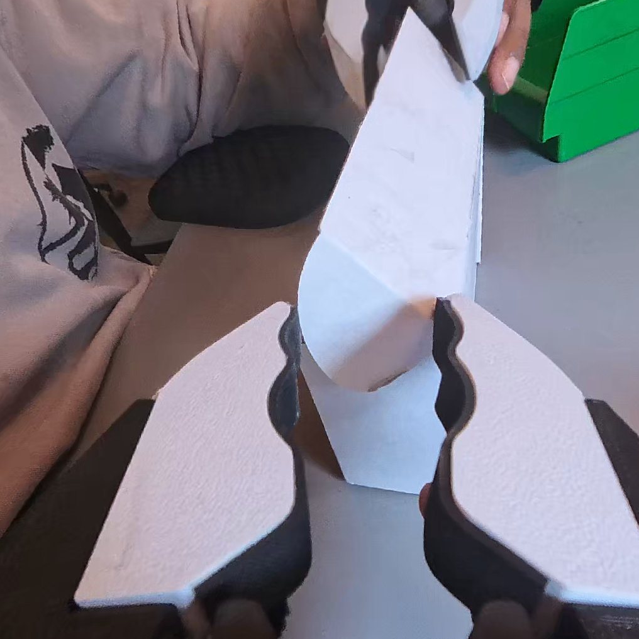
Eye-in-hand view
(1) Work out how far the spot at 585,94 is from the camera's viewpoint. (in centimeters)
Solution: About 31.5 cm.
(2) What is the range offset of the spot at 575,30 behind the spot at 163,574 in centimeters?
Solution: About 21.6 cm.
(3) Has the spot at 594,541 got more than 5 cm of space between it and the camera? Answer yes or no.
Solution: Yes.
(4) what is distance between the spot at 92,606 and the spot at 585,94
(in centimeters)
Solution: About 36.8 cm.
